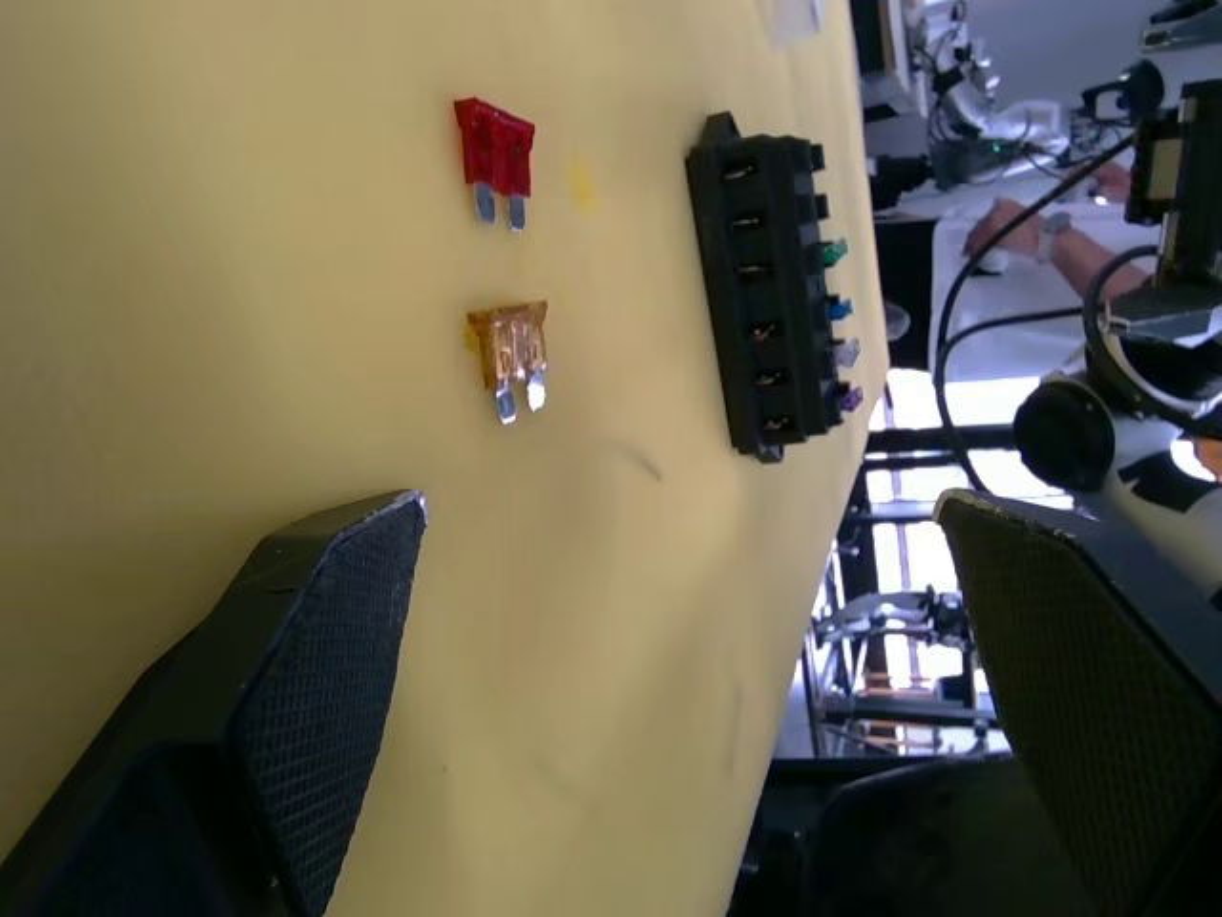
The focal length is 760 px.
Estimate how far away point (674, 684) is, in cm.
17.8
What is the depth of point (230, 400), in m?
0.08
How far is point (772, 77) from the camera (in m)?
0.34
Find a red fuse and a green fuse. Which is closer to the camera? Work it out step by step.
Red fuse: at (499, 142), depth ≈ 12.4 cm
Green fuse: at (833, 249), depth ≈ 23.3 cm
Depths: 12.4 < 23.3
Closer: red fuse
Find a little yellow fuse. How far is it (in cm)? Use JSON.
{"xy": [510, 339], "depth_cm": 12.6}
